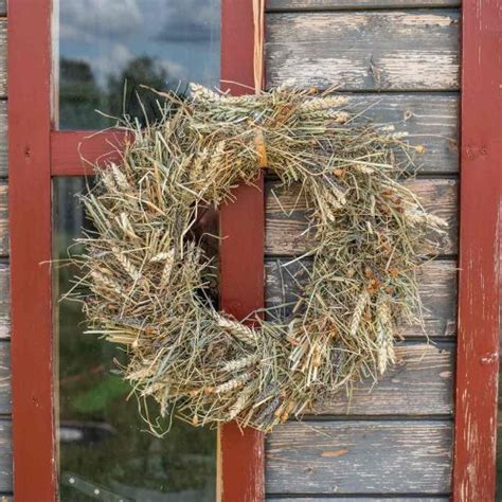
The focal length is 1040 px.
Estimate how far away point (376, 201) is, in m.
1.152
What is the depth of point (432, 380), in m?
1.231
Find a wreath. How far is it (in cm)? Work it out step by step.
Pixel: (183, 272)
Edges: (117, 342), (422, 148)
Span in pixels = √((422 - 117)² + (342 - 148)²) = 361 px
True span ≈ 40.0 cm
Distance = focal length · true span / span in pixels = 1040 · 40.0 / 361 = 115.2 cm
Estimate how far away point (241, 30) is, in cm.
120.6
